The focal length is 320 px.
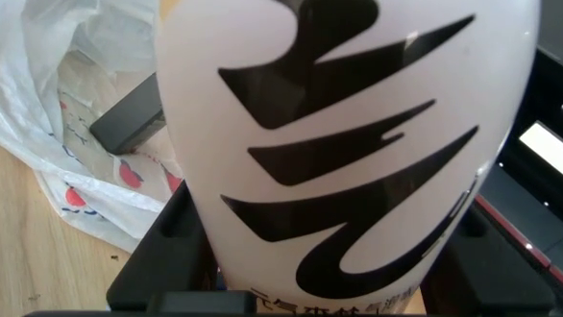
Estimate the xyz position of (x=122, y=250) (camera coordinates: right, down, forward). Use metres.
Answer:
(-0.120, 0.069, 0.242)

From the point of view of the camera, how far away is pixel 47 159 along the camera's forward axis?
211 mm

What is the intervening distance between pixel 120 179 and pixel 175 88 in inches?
11.73

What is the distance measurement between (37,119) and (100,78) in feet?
0.513

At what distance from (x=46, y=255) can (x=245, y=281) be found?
0.170 meters

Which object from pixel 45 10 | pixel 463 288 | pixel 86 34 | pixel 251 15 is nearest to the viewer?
pixel 251 15

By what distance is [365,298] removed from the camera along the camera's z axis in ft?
0.245

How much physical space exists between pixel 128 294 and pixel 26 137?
204mm

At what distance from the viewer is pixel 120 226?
0.230 metres

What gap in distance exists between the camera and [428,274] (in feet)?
0.285

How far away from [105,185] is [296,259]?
0.196 m

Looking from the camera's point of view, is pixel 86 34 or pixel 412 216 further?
pixel 86 34

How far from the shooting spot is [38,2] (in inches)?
10.84

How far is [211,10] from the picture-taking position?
0.047 m

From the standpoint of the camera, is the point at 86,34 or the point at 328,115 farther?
the point at 86,34

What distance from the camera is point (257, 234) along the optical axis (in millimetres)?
67

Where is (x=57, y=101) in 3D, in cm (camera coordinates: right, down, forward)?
(-21.0, -5.4, 30.0)

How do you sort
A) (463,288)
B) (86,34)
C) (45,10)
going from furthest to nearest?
(86,34) > (45,10) > (463,288)

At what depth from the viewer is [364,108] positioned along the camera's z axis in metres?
0.049

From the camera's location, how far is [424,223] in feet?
0.209

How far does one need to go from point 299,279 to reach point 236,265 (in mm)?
16

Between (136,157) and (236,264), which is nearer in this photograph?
(236,264)

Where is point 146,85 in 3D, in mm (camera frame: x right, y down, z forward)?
(-136, -74, 322)
